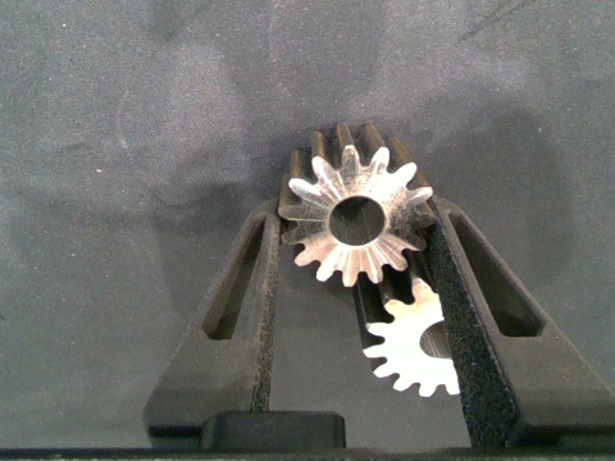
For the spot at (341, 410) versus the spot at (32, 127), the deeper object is the spot at (341, 410).
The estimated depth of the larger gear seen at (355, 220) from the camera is 112 mm.
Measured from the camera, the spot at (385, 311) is 121 mm away.
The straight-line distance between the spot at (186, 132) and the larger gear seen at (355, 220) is 57 mm.
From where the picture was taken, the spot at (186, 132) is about 124 mm away.
